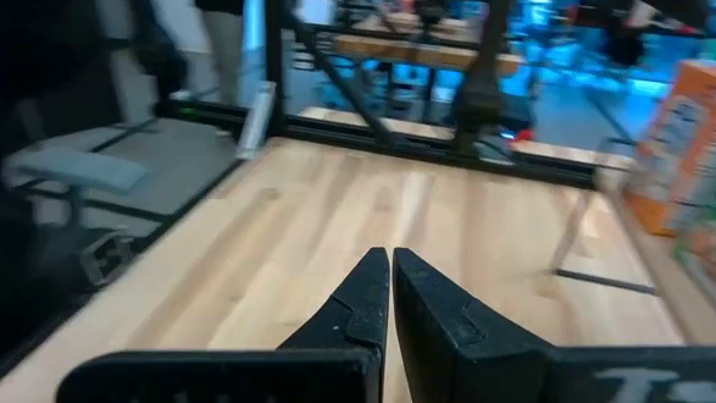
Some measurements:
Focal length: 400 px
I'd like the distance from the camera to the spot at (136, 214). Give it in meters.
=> 1.900
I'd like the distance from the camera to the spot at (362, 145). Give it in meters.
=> 0.754
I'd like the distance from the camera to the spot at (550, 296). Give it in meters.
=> 0.457
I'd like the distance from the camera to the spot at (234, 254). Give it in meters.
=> 0.481
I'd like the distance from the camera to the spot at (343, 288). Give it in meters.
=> 0.079
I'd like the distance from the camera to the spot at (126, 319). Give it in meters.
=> 0.390
